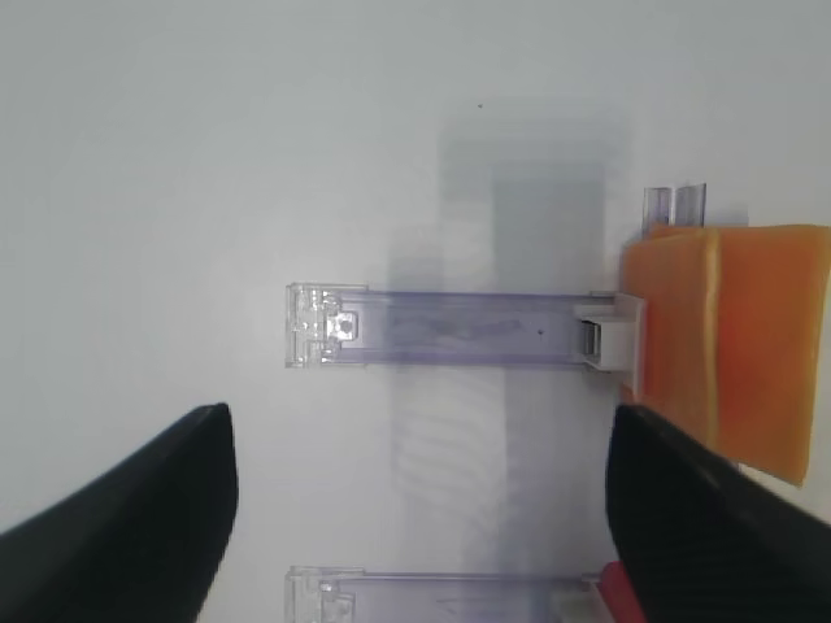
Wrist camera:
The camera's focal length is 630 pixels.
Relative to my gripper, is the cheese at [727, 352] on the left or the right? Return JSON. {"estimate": "right"}
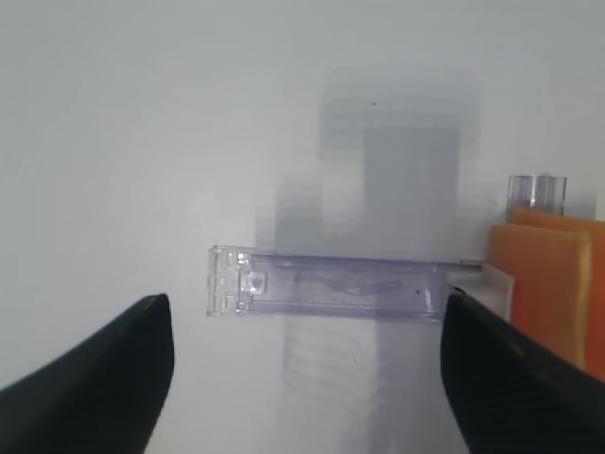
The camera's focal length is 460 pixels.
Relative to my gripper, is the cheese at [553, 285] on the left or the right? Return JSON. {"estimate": "right"}
